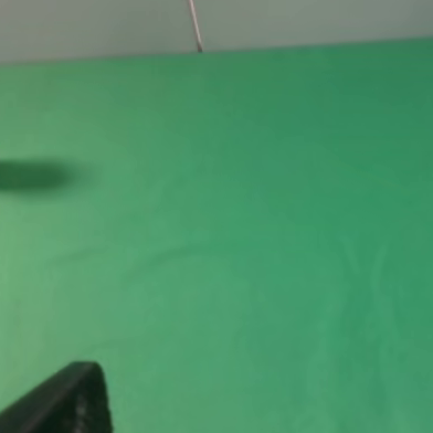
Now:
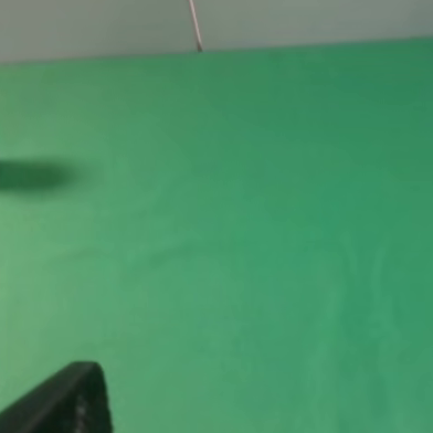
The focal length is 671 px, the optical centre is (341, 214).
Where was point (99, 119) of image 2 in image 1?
[99, 119]
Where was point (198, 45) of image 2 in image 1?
[198, 46]
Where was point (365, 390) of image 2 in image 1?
[365, 390]
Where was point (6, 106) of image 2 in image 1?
[5, 106]
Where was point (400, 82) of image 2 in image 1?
[400, 82]
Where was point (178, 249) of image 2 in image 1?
[178, 249]
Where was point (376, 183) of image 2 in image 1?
[376, 184]
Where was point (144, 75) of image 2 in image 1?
[143, 75]
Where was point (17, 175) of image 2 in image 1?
[16, 175]
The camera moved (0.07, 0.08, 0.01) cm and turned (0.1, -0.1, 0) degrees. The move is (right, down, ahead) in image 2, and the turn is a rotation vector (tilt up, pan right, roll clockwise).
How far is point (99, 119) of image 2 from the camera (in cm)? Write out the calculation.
In image 1: (99, 119)
Lens distortion: small
With the camera's turn undone = (99, 119) rotated by (-0.1, 0.1, 0) degrees = (100, 120)
Disparity in x = 100 - 99 = 1 px, too small to triangulate
Estimated depth: about 59.3 cm
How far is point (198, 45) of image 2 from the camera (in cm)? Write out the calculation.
In image 1: (198, 46)
Lens distortion: small
With the camera's turn undone = (198, 46) rotated by (-0.1, 0.1, 0) degrees = (199, 47)
Disparity in y = 47 - 45 = 2 px, too small to triangulate
Estimated depth: about 66.3 cm
